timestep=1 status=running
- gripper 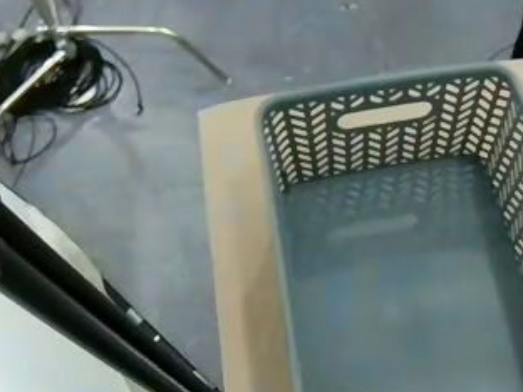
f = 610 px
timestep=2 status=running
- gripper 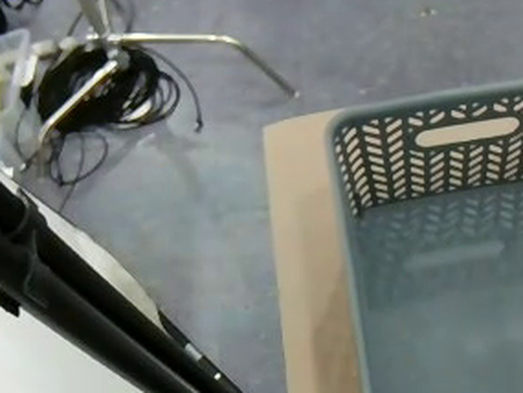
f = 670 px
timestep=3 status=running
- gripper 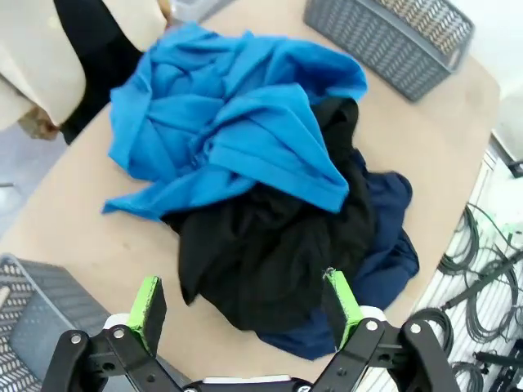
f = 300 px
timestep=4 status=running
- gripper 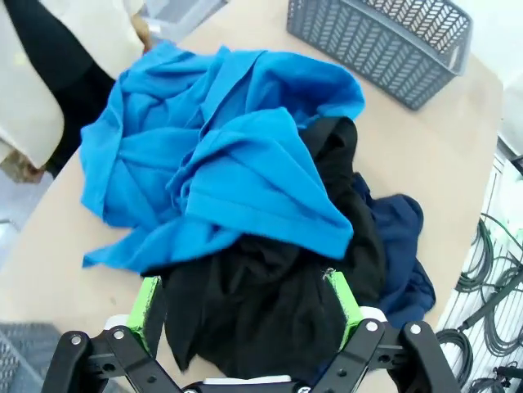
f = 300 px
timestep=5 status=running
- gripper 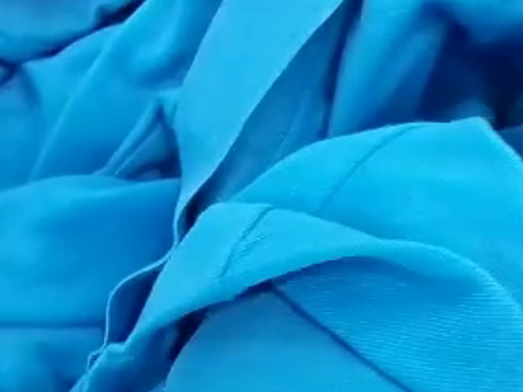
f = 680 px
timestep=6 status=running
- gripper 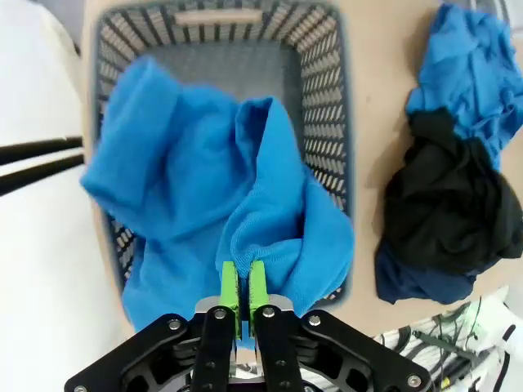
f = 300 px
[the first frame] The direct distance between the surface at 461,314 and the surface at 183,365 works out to 36.6 centimeters.
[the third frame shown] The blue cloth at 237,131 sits 30.6 centimeters from the camera.
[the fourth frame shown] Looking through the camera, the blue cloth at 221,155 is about 26.9 centimeters away.
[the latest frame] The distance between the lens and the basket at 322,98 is 28.8 centimeters.
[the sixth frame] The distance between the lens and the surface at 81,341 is 52.9 centimeters.
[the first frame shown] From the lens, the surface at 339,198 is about 57.4 centimeters away.
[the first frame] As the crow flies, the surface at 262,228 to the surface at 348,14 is 147.0 centimeters.
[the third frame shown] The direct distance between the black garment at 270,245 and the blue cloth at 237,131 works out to 12.8 centimeters.
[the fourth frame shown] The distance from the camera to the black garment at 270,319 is 26.4 centimeters.
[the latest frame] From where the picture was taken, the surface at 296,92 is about 34.7 centimeters away.
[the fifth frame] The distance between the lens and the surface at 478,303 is 13.5 centimeters.
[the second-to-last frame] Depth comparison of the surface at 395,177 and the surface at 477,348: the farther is the surface at 395,177.
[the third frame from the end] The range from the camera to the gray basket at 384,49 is 37.6 centimeters.
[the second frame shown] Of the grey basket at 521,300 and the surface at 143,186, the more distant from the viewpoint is the surface at 143,186.
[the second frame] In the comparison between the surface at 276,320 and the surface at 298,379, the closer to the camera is the surface at 298,379.
